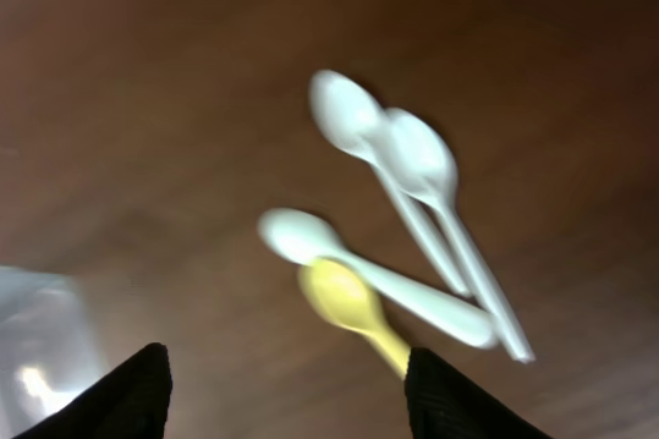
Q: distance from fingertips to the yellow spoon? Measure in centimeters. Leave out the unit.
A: 16.9
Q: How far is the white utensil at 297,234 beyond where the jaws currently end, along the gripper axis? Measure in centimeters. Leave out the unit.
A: 17.4
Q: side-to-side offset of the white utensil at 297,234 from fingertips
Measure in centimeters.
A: right by 0.6
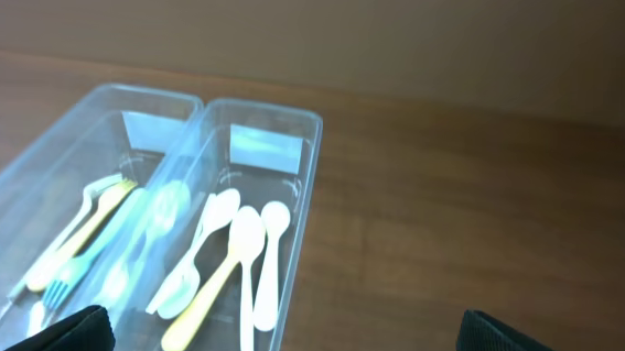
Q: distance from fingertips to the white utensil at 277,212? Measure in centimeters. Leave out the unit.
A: 32.2
